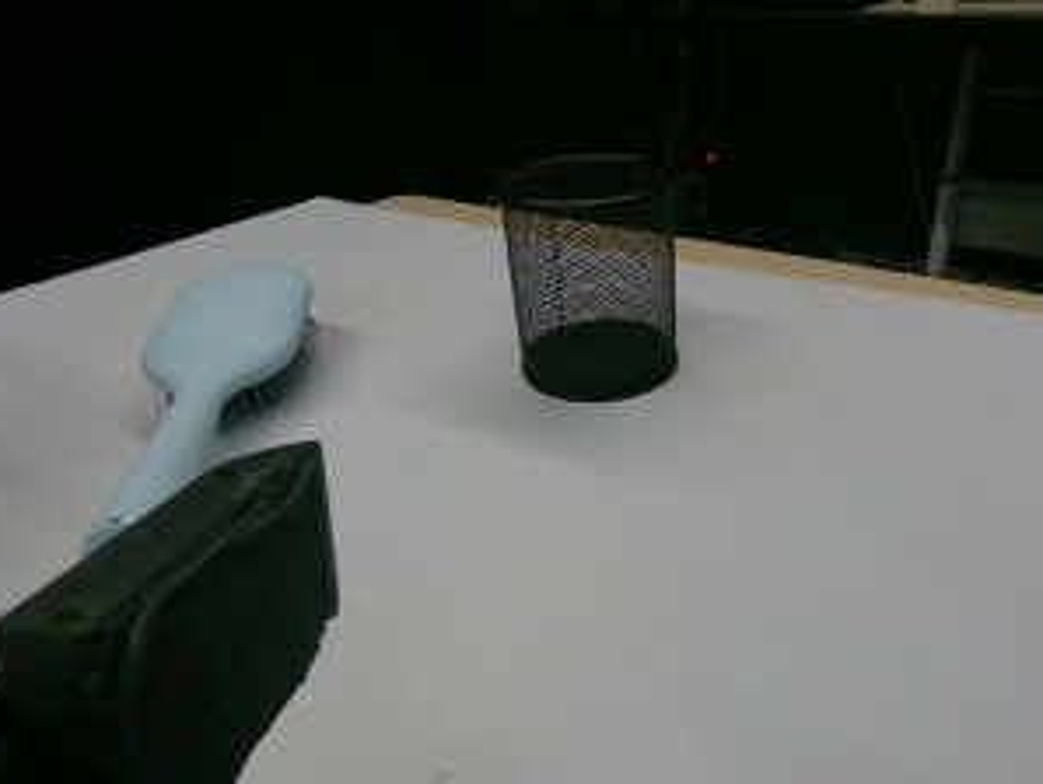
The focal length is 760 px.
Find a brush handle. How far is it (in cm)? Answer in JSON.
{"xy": [169, 463], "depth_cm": 29.7}
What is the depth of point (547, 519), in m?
0.299
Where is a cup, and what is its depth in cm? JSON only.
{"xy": [589, 204], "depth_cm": 32.0}
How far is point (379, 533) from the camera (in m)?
0.296
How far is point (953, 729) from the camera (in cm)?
21.3
